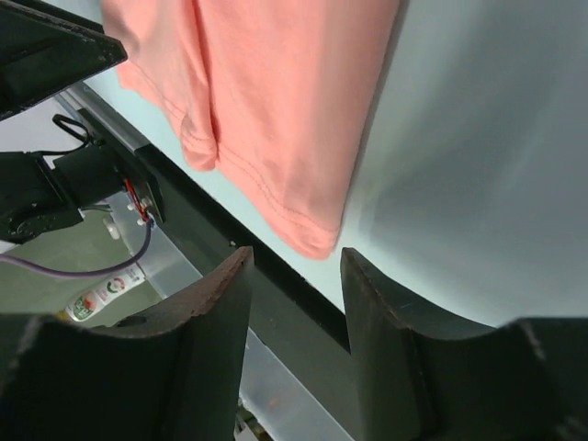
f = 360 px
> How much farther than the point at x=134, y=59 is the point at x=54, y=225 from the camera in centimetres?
I'd say 13.2 centimetres.
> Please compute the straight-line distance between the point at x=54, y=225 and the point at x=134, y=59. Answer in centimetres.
Best guess: 23.0 centimetres.
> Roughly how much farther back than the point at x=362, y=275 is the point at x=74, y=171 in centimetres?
Roughly 24.8 centimetres farther from the camera.
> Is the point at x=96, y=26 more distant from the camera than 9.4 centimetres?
yes
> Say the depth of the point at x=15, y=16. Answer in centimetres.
Approximately 19.6 centimetres.
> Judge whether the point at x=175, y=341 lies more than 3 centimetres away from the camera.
yes
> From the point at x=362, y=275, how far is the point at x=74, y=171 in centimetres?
Looks like 36.2 centimetres.
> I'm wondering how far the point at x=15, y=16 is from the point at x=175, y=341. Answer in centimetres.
That's roughly 23.1 centimetres.
